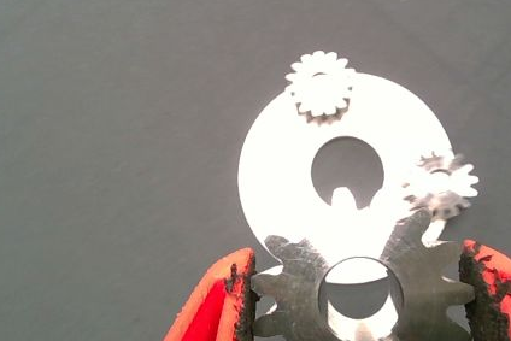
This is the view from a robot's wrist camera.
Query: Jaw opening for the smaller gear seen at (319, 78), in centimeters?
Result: approximately 4.0 centimeters
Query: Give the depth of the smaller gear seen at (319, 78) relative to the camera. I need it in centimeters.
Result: approximately 28.6 centimeters
